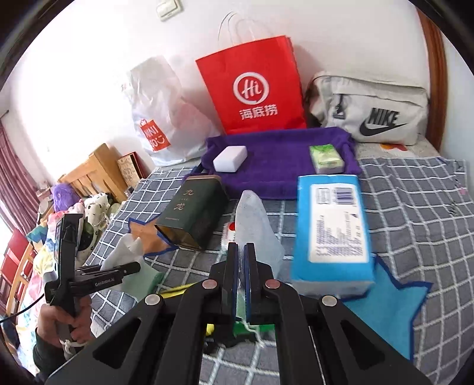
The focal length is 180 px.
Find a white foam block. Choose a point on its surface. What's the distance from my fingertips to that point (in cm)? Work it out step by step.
Where the fingertips would meet: pixel (242, 251), depth: about 12.9 cm
White foam block: pixel (233, 157), depth: about 38.9 cm
Ahead = object depth - fingertip depth = 38.9 - 12.9 = 26.0 cm
Right of the fingertips: about -1.8 cm
Down from the fingertips: about -13.3 cm
Total distance = sqrt(ahead^2 + right^2 + down^2) = sqrt(26.0^2 + (-1.8)^2 + (-13.3)^2) = 29.3 cm
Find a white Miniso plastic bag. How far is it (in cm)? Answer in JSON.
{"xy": [171, 128], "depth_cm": 41.7}
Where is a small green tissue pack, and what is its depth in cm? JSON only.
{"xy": [326, 159], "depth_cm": 30.5}
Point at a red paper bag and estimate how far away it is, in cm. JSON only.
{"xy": [252, 80], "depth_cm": 36.0}
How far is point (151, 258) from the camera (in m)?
0.299
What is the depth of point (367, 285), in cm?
13.7
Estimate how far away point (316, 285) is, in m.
0.159
